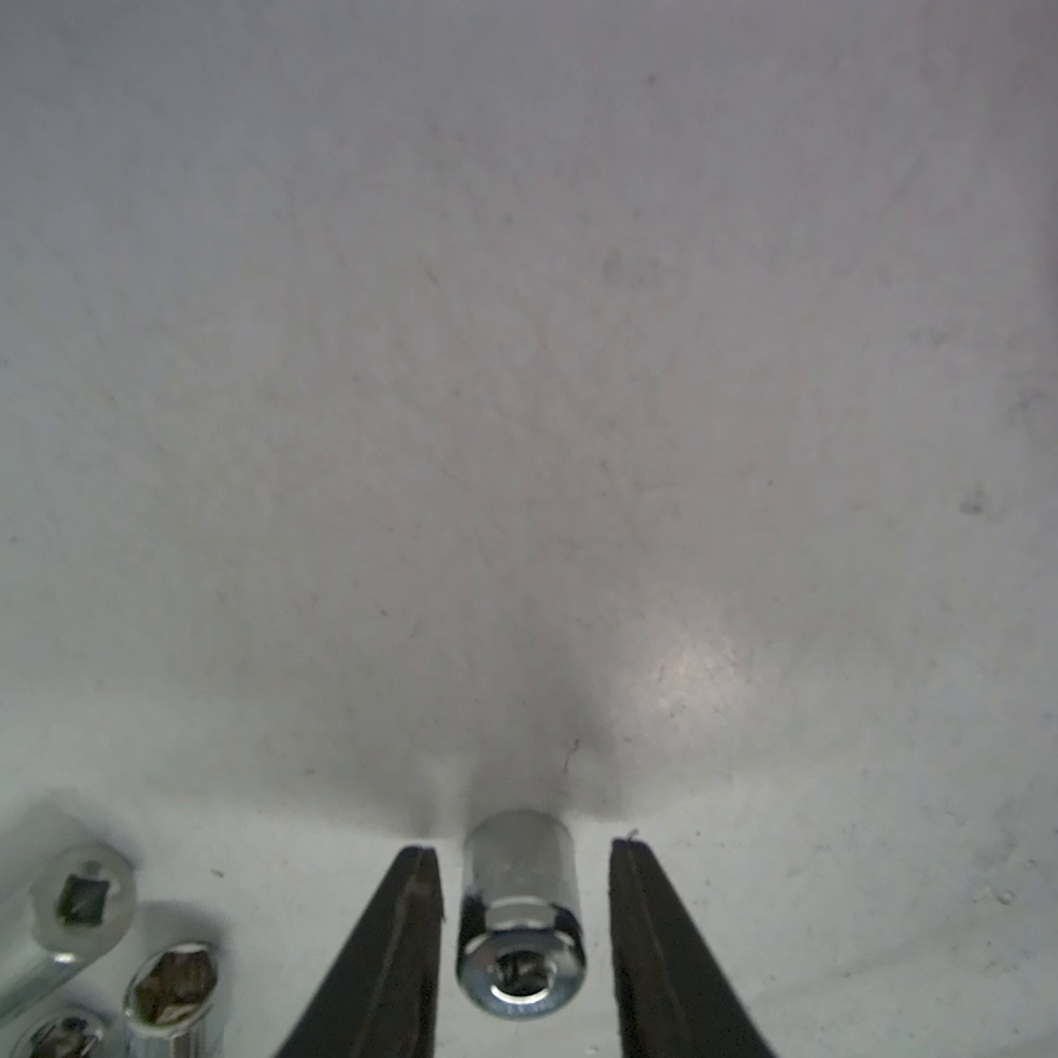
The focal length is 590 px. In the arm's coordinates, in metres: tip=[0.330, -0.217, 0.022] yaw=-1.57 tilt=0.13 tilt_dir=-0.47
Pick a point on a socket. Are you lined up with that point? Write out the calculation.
Socket: pixel (518, 917)
Spot straight below the gripper: (501, 864)
Offset right in the picture ≈ 0.002 m
Offset up in the picture ≈ 0.001 m
Picture right, in the arm's axes = (cos(yaw), sin(yaw)) = (cos(-1.57), sin(-1.57)) = (0.001, -1.000)
Picture up, in the arm's axes = (-sin(yaw), cos(yaw)) = (1.000, 0.001)
Move = offset right × picture right + offset up × picture up = 0.002 × (0.001, -1.000) + 0.001 × (1.000, 0.001) = (0.001, -0.002) m
New position = tip + move = (0.330, -0.217) + (0.001, -0.002) = (0.331, -0.219) m
Distance to move = √(0.001² + (-0.002)²) = 0.002 m
Lined up (within 0.02 m)? 0.002 < 0.02, so yes
